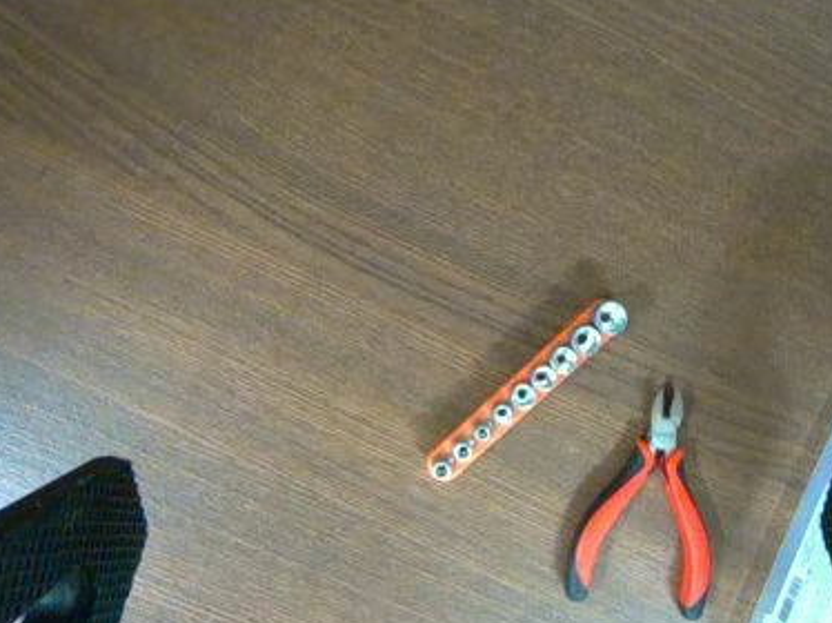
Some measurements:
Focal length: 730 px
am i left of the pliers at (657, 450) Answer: yes
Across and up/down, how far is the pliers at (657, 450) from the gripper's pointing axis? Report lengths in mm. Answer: right 83, down 178
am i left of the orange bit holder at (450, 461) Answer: no
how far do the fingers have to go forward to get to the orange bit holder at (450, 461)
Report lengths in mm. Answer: 197
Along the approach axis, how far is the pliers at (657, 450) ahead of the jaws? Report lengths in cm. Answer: 20.2
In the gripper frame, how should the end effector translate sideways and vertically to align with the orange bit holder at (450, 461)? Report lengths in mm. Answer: left 19, down 180
